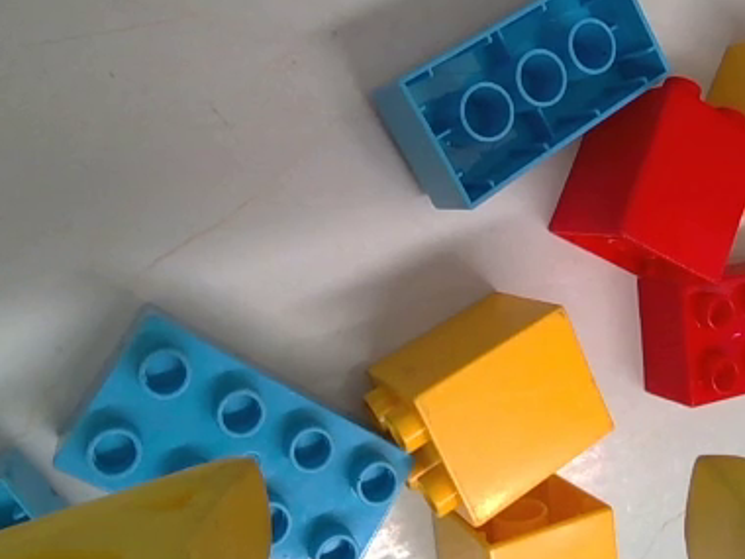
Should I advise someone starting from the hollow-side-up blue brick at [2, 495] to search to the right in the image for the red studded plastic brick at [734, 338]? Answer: Yes
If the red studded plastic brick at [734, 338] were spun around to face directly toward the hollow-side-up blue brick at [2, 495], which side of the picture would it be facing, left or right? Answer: Left
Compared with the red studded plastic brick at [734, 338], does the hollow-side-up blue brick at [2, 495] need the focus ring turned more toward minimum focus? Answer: Yes
